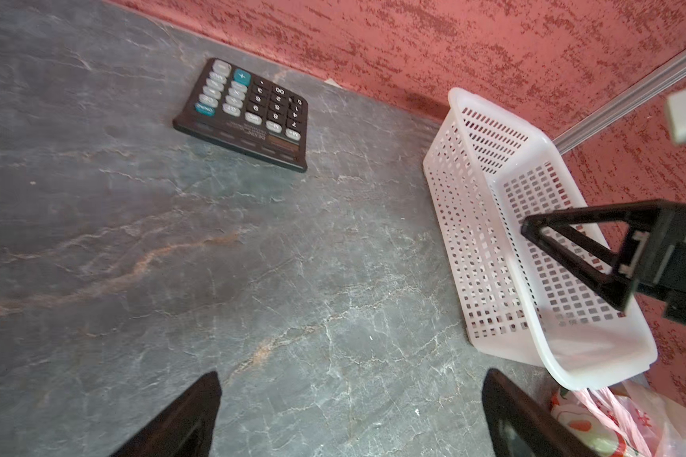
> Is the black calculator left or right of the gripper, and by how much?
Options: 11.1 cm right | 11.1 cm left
11.1 cm left
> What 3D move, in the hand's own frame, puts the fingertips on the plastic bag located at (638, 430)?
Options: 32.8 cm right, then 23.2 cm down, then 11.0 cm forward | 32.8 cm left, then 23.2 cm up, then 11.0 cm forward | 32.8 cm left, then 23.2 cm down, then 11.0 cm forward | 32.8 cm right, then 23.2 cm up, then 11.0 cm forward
32.8 cm right, then 23.2 cm down, then 11.0 cm forward
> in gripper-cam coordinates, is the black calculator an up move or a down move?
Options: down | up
up
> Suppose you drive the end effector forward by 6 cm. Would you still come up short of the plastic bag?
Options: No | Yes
Yes
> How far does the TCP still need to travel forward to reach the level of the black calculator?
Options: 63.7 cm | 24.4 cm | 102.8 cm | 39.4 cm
24.4 cm
